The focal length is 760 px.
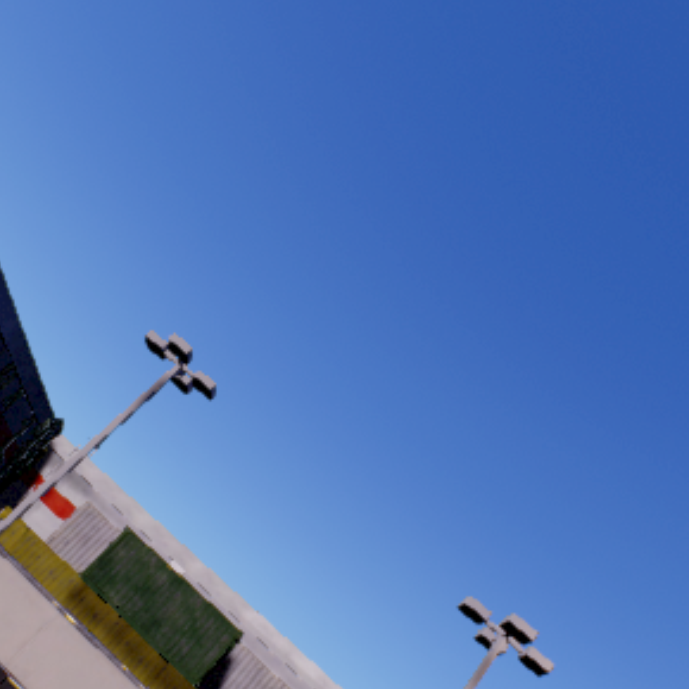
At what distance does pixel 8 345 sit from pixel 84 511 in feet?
26.8

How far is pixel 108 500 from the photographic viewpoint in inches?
1632

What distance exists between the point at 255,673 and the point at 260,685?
50 cm

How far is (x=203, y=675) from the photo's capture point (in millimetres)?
28058

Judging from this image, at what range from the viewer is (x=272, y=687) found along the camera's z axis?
1209 inches

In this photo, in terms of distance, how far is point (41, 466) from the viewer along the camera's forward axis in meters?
41.9

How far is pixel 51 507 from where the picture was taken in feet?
134

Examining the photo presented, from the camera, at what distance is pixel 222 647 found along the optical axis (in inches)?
1131

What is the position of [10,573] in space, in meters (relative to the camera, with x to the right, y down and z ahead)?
(-11.37, 7.81, 24.52)

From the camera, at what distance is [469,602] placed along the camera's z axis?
18216 mm

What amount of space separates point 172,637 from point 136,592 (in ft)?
7.46

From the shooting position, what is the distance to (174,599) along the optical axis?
29.3 meters

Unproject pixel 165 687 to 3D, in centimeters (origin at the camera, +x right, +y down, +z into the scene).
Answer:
(-692, 1314, 2786)

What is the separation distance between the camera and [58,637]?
23.8m

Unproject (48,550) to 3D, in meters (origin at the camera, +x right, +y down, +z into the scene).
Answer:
(-12.07, 8.40, 29.53)
